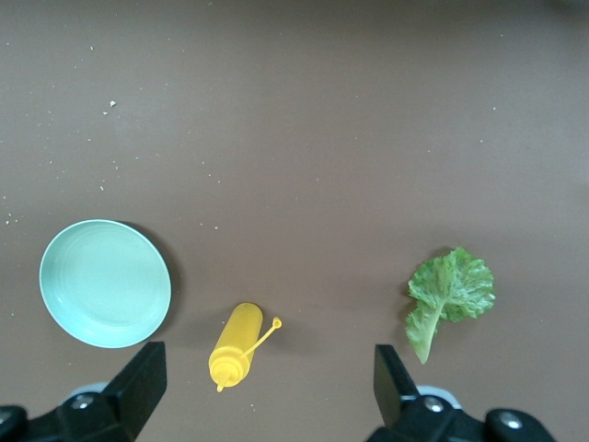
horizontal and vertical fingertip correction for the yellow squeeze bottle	2.4 in to the left, then 4.8 in down
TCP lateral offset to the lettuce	9.3 in to the right
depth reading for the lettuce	20.0 in
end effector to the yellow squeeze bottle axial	8.8 in
